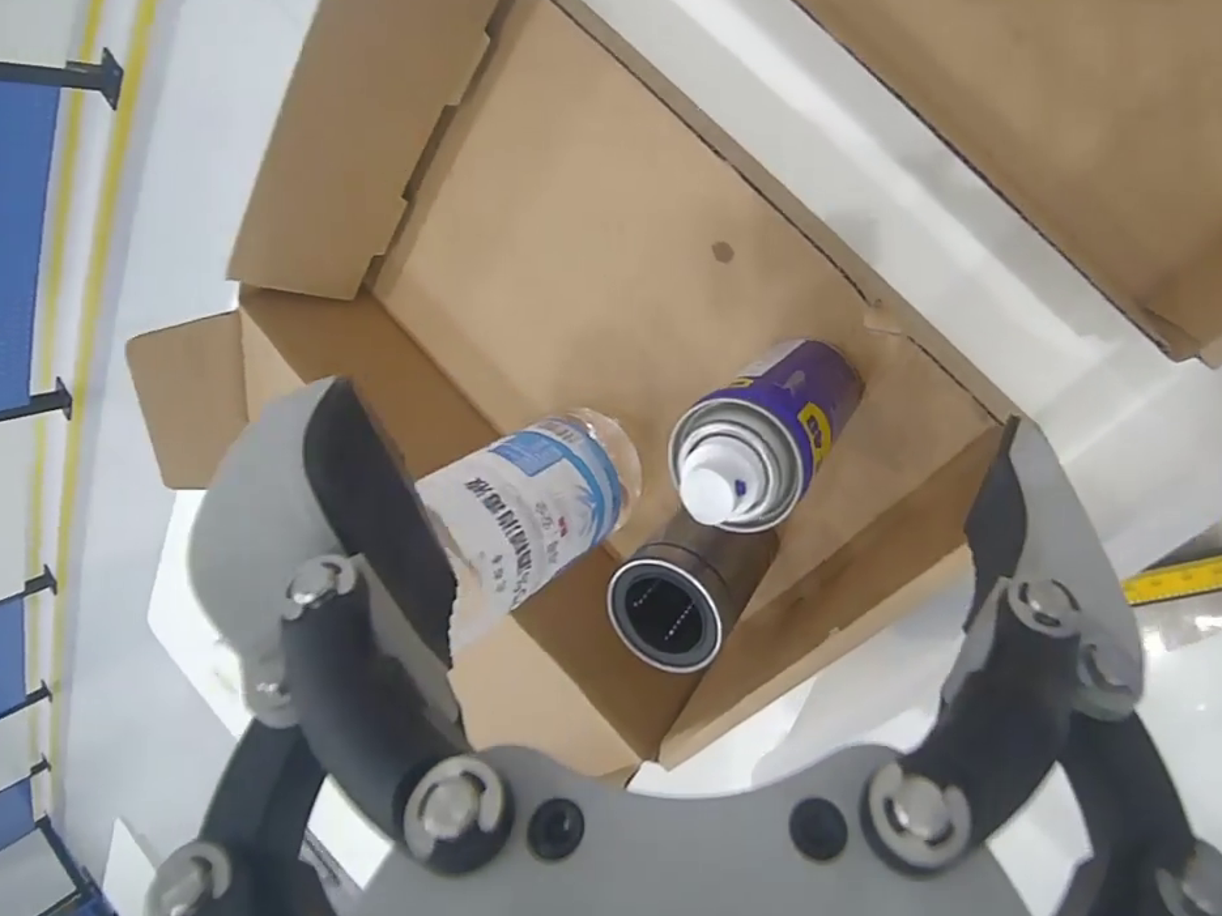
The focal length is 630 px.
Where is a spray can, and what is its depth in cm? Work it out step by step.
Location: (748, 447)
Endpoints: (720, 389), (812, 480)
Span in the image = sqrt((812 - 720)^2 + (480 - 389)^2) = 129 px
Real span: about 3.8 cm
Distance = focal length * real span / span in the image = 630 * 3.8 / 129 = 18.6 cm
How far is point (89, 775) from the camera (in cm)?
385.9
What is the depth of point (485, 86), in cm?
29.7
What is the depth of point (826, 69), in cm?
23.7
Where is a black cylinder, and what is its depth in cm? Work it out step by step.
Location: (678, 596)
Endpoints: (636, 552), (739, 614)
Span in the image = sqrt((739 - 636)^2 + (614 - 552)^2) = 120 px
Real span: about 4.7 cm
Distance = focal length * real span / span in the image = 630 * 4.7 / 120 = 24.7 cm
